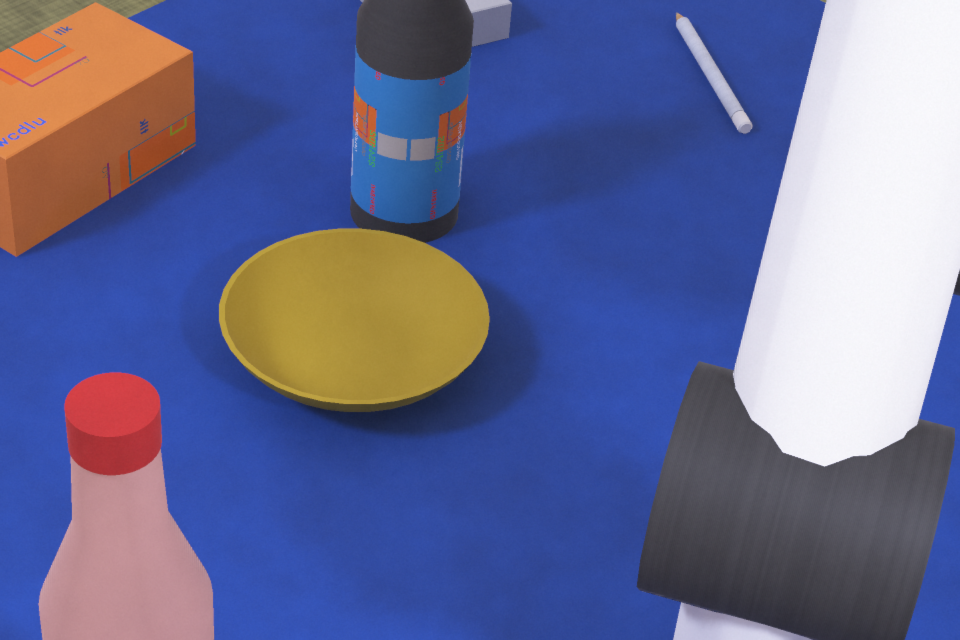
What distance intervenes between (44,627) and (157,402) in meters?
0.102

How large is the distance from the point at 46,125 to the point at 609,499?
1.165 ft

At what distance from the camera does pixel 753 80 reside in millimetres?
1206

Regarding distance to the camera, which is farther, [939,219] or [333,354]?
[333,354]

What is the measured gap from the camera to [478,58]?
1.202 meters

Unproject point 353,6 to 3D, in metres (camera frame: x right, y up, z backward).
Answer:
(-0.082, 0.202, -1.238)

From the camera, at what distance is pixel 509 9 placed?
3.961 feet

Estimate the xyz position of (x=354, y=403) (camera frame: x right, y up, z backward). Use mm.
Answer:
(-60, -40, -911)

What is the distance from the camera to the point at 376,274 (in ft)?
3.321

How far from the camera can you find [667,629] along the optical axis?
85.9 centimetres

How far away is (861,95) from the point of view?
24.56 inches

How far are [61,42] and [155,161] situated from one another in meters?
0.083

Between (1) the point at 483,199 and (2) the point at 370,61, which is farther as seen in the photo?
(1) the point at 483,199

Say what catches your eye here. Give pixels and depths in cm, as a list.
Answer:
- pen [713,75]: 119.2 cm
- box [86,119]: 101.9 cm

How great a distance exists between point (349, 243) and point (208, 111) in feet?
0.581

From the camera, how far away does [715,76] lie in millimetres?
1190

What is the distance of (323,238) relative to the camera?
100.8cm

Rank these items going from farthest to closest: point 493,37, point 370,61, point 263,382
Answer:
1. point 493,37
2. point 370,61
3. point 263,382
